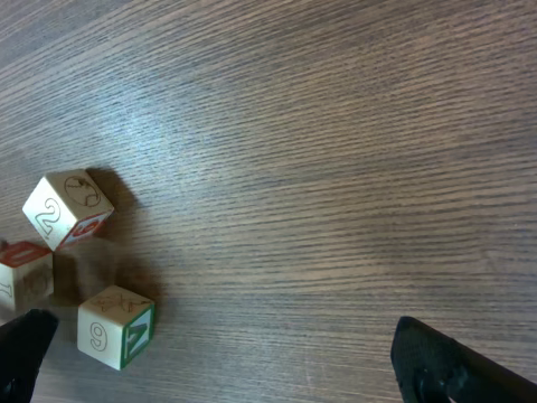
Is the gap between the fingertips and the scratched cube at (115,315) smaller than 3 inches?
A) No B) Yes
A
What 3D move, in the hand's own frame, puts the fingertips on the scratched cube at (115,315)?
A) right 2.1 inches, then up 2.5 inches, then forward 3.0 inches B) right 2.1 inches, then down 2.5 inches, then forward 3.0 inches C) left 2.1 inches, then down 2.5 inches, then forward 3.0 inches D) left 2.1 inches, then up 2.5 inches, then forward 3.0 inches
C
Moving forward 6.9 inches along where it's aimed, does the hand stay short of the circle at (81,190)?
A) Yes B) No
B
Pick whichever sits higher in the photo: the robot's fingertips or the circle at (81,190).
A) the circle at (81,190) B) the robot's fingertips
A
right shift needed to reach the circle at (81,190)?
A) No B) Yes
A
